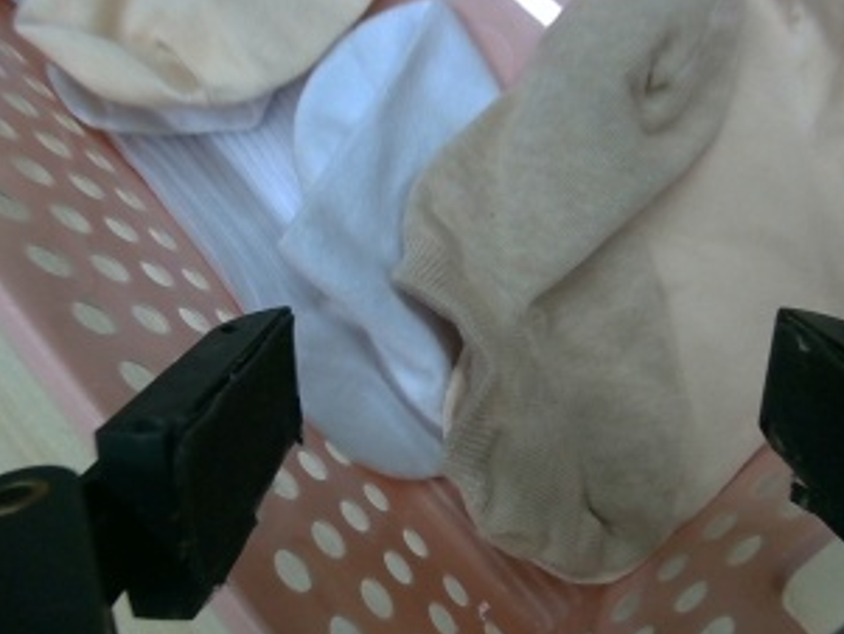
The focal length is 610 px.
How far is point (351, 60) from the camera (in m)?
0.166
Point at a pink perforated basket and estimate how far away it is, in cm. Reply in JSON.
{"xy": [368, 562], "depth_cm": 12.9}
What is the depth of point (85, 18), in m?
0.162
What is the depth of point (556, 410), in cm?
14.8
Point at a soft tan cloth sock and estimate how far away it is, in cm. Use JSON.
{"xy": [166, 35], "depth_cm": 16.6}
